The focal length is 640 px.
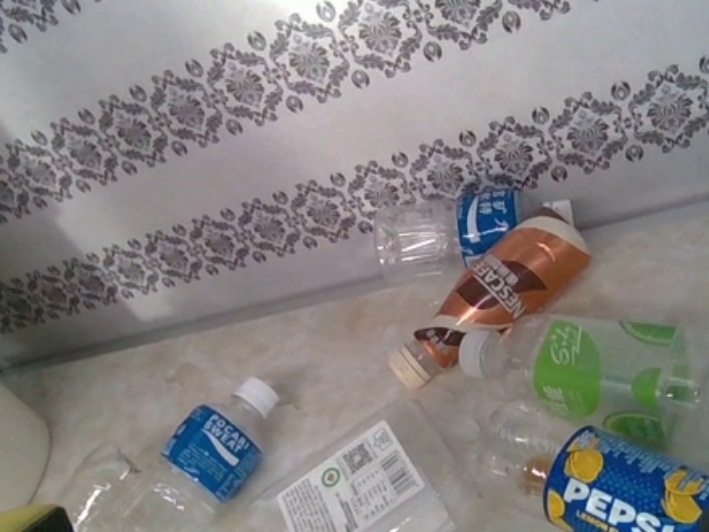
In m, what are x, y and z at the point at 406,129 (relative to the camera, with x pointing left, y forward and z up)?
(-0.043, 0.516, 0.109)

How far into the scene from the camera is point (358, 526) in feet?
1.157

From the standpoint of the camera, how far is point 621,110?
470 mm

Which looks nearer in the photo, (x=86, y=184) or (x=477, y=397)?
(x=477, y=397)

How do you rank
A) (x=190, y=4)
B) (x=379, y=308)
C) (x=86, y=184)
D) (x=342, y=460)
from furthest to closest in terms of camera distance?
(x=86, y=184)
(x=379, y=308)
(x=190, y=4)
(x=342, y=460)

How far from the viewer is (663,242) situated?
467 mm

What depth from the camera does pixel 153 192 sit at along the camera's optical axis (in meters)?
0.608

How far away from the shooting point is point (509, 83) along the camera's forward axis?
0.473 m

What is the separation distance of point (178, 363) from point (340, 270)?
192 millimetres

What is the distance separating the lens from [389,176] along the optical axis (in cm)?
54.9

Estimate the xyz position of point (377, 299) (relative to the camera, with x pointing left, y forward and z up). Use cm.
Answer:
(-2.2, 57.4, -3.0)

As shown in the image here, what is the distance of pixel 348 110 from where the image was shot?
0.513 metres

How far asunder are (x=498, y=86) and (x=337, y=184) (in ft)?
0.536

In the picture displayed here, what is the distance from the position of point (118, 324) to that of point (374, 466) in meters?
0.481

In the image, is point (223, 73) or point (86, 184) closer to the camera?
point (223, 73)

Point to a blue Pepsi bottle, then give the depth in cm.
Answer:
(634, 492), 28.6 cm

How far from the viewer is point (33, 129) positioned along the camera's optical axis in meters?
0.583

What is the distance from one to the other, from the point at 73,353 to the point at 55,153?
298 millimetres
